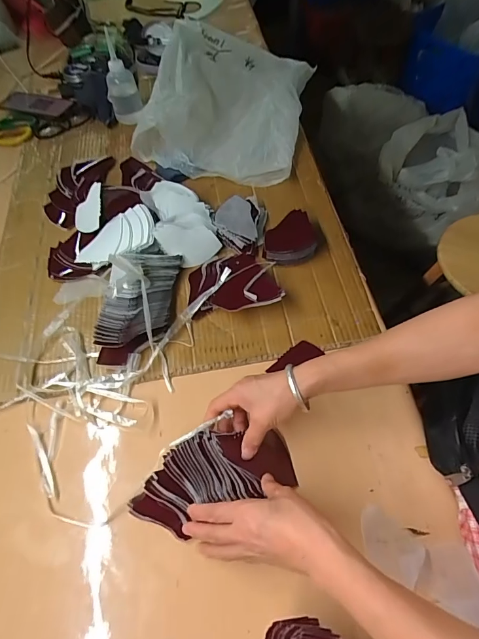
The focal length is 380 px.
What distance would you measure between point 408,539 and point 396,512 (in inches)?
1.10

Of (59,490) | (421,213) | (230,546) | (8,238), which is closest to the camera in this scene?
(230,546)

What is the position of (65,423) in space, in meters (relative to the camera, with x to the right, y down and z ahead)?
(-0.234, 0.141, 0.514)

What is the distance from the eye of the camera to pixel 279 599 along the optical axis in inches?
16.00

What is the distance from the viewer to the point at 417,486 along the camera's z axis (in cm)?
45.4

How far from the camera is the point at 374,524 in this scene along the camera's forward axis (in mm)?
440

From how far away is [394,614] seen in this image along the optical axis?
28.9 centimetres

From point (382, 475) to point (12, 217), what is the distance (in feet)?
2.458

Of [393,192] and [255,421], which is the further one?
[393,192]

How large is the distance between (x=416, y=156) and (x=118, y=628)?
5.882ft

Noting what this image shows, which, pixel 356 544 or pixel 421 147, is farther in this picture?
pixel 421 147

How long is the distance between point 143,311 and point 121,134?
0.518 m

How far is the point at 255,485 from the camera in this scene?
451 millimetres

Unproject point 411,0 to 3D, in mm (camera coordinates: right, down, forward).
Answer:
(940, -1736, 2028)

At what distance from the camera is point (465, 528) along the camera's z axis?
0.405 metres

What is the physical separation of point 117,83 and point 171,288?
0.504 metres

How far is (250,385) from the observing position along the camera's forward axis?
1.444ft

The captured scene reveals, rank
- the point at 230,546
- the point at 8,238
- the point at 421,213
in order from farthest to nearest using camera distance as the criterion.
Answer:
the point at 421,213, the point at 8,238, the point at 230,546

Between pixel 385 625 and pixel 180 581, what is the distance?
0.758ft

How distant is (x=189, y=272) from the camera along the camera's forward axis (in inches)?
25.01

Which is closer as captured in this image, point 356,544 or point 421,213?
point 356,544

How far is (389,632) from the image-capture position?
0.939 ft

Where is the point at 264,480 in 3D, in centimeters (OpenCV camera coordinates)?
(2.9, 18.6, 44.1)
